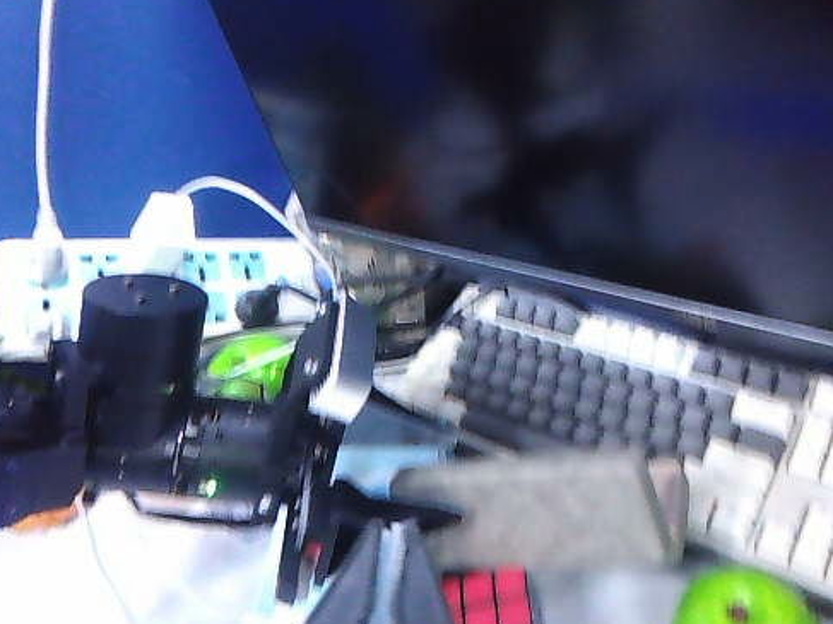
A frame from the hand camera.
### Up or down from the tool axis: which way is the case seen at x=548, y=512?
down

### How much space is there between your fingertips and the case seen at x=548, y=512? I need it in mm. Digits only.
358

